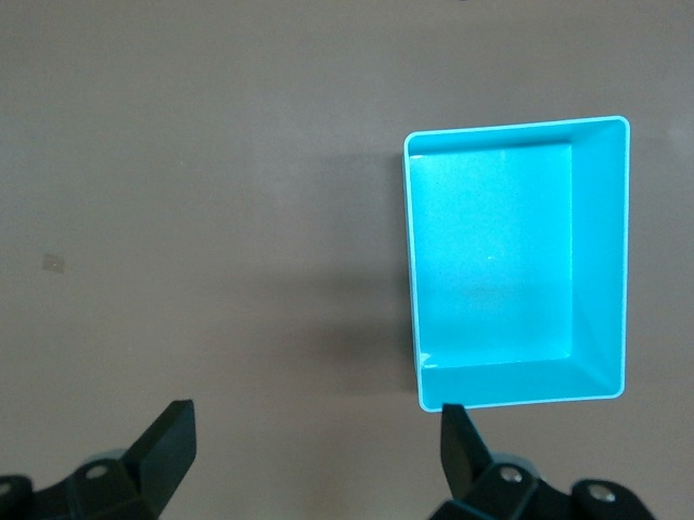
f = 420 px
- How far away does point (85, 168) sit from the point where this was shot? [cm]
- 55.1 cm
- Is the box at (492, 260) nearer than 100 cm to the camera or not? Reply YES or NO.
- YES
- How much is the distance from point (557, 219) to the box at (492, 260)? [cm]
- 10.0 cm
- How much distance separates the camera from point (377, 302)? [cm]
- 57.3 cm
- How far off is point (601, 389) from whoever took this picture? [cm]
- 49.8 cm
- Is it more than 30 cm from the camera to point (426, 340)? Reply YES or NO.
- YES
